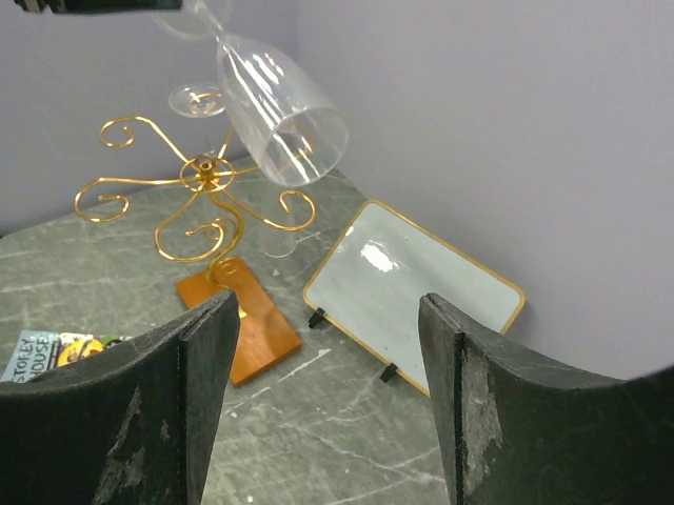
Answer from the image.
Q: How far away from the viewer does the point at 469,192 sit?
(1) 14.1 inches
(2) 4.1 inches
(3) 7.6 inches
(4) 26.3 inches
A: 4
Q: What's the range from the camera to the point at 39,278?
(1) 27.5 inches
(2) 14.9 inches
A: 1
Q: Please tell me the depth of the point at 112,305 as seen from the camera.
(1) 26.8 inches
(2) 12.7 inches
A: 1
